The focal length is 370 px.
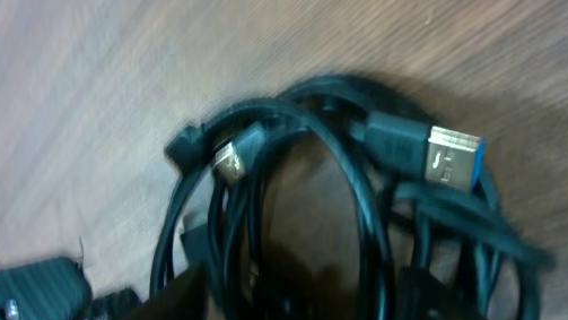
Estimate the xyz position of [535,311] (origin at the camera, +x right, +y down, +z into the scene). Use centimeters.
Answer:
(7.5, 4.5, 10.4)

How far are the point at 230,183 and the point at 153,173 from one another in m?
0.088

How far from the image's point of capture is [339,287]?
14.8 cm

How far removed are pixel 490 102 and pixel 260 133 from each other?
0.286ft

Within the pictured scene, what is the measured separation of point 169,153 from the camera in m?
0.182

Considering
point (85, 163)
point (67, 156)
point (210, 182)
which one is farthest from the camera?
point (67, 156)

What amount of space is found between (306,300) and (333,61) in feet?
0.335

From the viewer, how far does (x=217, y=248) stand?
17.0 cm

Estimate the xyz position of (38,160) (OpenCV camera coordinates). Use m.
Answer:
(-0.227, 0.000, 0.353)

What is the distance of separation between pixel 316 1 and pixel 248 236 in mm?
110

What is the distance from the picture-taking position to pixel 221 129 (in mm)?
168

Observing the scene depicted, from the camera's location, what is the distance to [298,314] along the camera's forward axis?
0.506ft

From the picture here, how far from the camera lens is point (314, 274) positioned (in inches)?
6.13

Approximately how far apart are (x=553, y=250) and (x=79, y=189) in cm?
30.8

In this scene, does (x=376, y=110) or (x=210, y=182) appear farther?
(x=210, y=182)

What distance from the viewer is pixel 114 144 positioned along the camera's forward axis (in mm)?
266

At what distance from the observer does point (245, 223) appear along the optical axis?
0.169 m

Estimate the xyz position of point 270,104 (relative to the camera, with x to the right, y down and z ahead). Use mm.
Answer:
(-5, -22, 148)

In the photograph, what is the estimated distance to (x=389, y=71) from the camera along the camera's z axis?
137mm

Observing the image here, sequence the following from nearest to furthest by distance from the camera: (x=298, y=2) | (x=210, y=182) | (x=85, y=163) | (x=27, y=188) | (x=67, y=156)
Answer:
(x=298, y=2)
(x=210, y=182)
(x=85, y=163)
(x=67, y=156)
(x=27, y=188)

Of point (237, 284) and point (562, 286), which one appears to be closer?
point (562, 286)

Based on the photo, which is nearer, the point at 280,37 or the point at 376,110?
the point at 376,110
